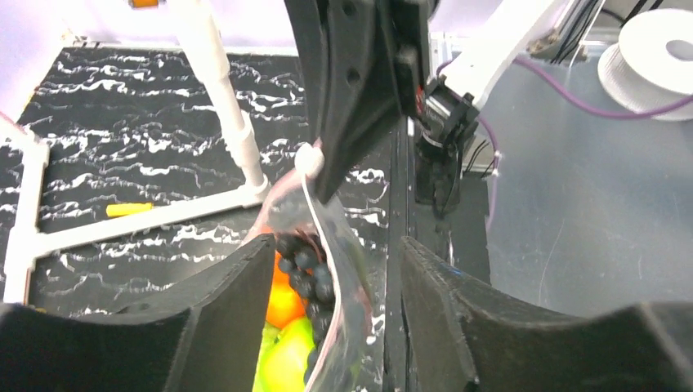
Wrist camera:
How much distance separates the camera from the spot at pixel (676, 163) in cm? Digits only. 58.7
Not the pixel distance, the real one: how far is the spot at pixel (45, 197) from the spot at pixel (296, 126) in cm? Digits only. 43.6
Looking at this photo, is the spot at pixel (416, 107) farther from the camera than the spot at pixel (45, 197)? Reply YES or NO. NO
